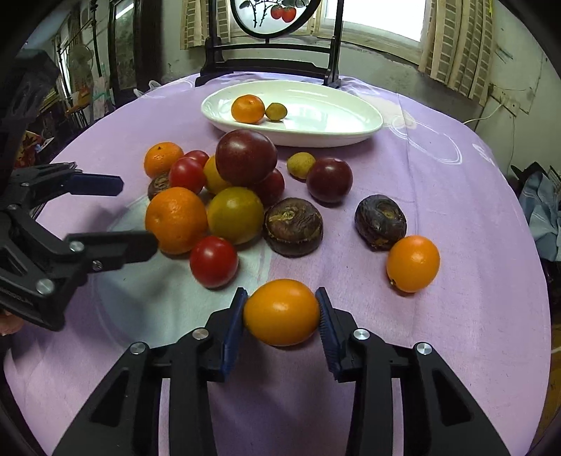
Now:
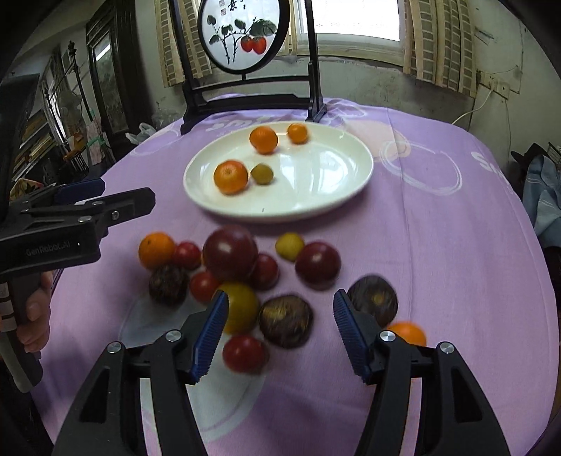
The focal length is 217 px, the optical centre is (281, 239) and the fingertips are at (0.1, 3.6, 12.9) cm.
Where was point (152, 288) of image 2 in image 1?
[153, 191]
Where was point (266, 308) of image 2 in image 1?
[273, 215]
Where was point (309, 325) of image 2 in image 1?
[319, 231]
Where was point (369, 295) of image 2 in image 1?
[379, 210]
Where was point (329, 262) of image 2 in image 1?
[342, 175]
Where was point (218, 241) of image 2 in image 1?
[234, 139]
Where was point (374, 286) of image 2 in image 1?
[385, 202]
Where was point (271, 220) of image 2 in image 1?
[285, 140]
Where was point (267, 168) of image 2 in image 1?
[283, 107]
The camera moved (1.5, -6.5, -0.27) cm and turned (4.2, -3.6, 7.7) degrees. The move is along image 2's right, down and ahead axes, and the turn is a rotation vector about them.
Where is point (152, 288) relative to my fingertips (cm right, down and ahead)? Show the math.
Match in image 1: (153, 191)
Lens distortion: too large to triangulate
Depth by eye ≈ 17.4 cm
Right of the camera ≈ -12.2 cm
Down from the camera ≈ 4.7 cm
From the fingertips = (right, down, depth) − fingertips = (-12.2, 4.7, 17.4) − (0.1, 3.6, 12.9) = (-12.3, 1.1, 4.5) cm
Between the fingers? no
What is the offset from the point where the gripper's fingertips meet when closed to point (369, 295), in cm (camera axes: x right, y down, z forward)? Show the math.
Match in image 1: (379, 210)
Lens distortion: too large to triangulate
Depth by eye ≈ 15.1 cm
Right of the camera ≈ 6.6 cm
Down from the camera ≈ 4.3 cm
From the fingertips = (right, down, depth) − fingertips = (6.6, 4.3, 15.1) − (0.1, 3.6, 12.9) = (6.5, 0.7, 2.2) cm
Between the fingers? no
